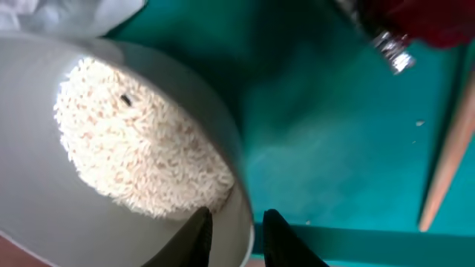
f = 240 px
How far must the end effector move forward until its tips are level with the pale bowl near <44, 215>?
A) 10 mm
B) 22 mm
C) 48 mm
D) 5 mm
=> B
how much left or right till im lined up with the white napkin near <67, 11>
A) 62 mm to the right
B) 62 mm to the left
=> B
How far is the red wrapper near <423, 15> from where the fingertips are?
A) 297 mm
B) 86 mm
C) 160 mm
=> B
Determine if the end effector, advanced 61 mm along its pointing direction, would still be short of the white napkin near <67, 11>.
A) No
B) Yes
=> A
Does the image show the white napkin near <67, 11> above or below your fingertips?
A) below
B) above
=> B
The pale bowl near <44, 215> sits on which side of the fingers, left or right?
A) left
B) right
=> A
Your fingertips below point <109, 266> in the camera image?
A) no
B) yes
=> A
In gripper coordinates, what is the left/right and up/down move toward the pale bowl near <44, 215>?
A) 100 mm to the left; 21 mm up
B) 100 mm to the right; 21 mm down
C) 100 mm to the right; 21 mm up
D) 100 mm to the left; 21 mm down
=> D
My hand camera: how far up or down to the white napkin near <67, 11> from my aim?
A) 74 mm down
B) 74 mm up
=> B
